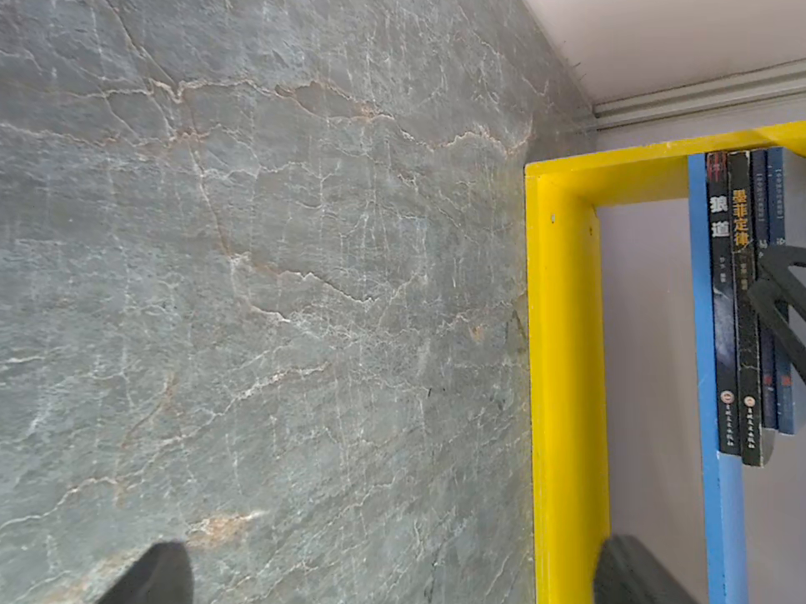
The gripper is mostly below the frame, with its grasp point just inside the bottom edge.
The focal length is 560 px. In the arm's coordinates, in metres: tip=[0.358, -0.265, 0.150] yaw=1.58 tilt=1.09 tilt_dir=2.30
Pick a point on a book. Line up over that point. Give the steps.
Book: pixel (720, 253)
Spot straight below the gripper: (378, 580)
Offset right in the image ≈ 0.393 m
Offset up in the image ≈ 0.100 m
Image right, in the arm's axes = (cos(yaw), sin(yaw)) = (cos(1.58), sin(1.58)) = (-0.009, 1.000)
Image up, in the arm's axes = (-sin(yaw), cos(yaw)) = (-1.000, -0.009)
Move = offset right × image right + offset up × image up = 0.393 × (-0.009, 1.000) + 0.100 × (-1.000, -0.009) = (-0.104, 0.392) m
Target = tip + move = (0.358, -0.265) + (-0.104, 0.392) = (0.254, 0.127) m
Length of the move = √((-0.104)² + 0.392²) = 0.406 m
Lined up before the move (within 0.02 m)? 0.406 ≥ 0.02, so no
